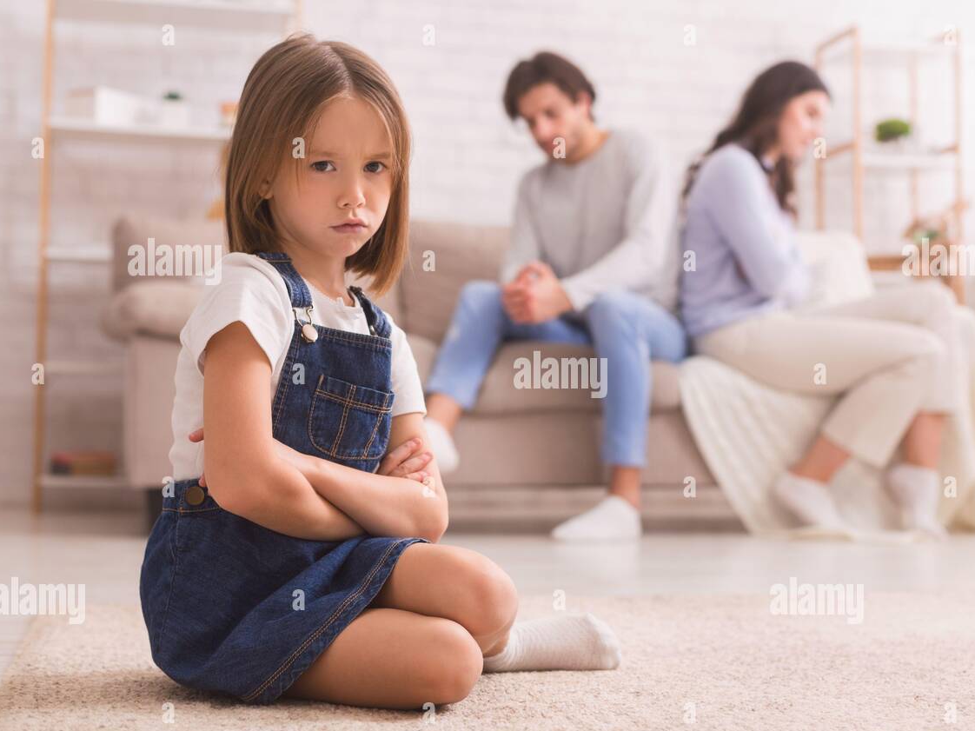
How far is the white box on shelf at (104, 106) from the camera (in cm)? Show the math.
Opposite edges: (64, 97), (153, 117)
Physical size: about 23.6 cm
Apparent size = sqrt((153 - 64)^2 + (117 - 97)^2) = 91 px
Focal length: about 1170 px
Distance from the camera = focal length * physical size / apparent size = 1170 * 23.6 / 91 = 303.4 cm
